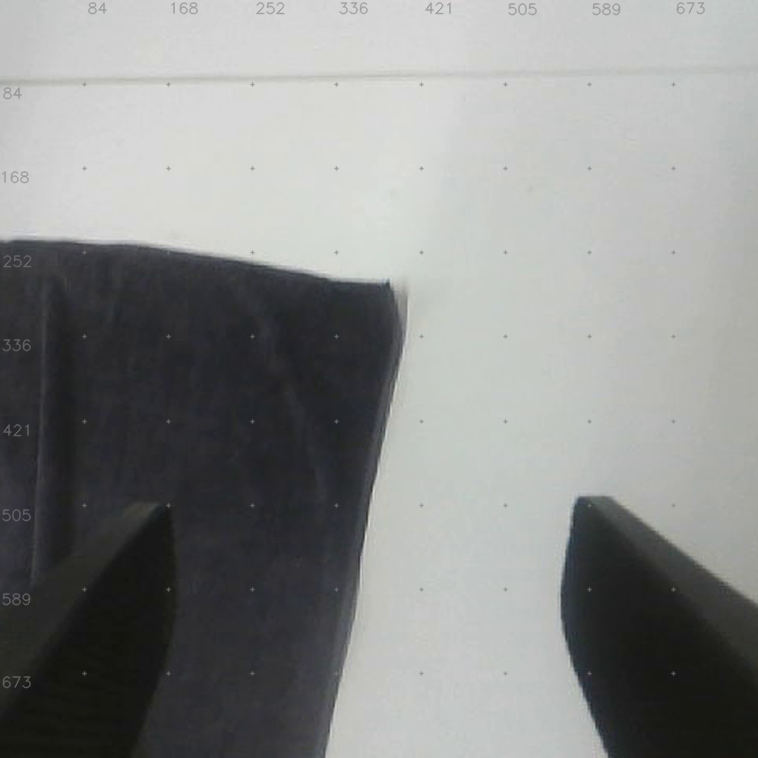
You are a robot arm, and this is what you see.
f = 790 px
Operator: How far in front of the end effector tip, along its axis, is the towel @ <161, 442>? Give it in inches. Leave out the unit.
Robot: 11.9
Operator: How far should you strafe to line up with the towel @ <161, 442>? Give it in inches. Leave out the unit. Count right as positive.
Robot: -4.3
